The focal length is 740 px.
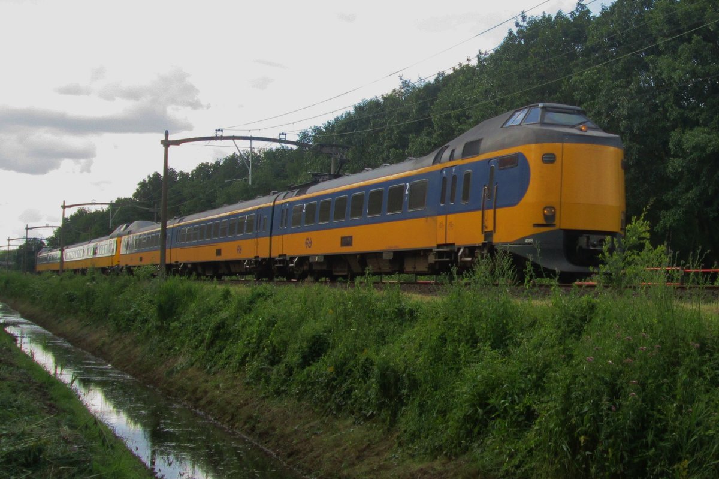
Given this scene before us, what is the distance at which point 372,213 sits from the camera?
19.8 metres

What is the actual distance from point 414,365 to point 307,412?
261 cm

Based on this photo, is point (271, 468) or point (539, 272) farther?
point (539, 272)

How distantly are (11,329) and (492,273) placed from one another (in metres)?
23.3

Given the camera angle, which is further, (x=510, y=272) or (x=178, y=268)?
(x=178, y=268)

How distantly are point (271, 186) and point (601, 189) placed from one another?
53561 mm

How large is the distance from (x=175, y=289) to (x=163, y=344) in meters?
2.26

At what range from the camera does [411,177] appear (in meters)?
18.1

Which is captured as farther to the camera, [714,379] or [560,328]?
[560,328]

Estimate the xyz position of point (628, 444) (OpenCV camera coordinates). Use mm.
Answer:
(2336, 1778, 6457)

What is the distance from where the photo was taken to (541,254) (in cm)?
1411

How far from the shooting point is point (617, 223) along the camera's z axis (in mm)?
14633

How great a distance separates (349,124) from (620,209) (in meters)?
38.0

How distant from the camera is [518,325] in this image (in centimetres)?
930

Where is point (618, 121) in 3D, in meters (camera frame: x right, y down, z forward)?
(9.67, -4.42, 27.84)

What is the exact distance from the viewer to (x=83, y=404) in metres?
14.1

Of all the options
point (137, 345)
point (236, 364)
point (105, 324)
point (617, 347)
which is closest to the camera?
point (617, 347)

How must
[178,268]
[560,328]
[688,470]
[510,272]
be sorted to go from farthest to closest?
[178,268]
[510,272]
[560,328]
[688,470]

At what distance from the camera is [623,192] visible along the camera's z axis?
14977 millimetres

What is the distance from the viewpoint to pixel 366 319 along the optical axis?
12.4 m

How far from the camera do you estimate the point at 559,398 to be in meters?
7.08

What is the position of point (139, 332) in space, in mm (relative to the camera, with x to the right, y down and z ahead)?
(-6513, 2747, 22016)

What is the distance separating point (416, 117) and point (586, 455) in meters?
38.5
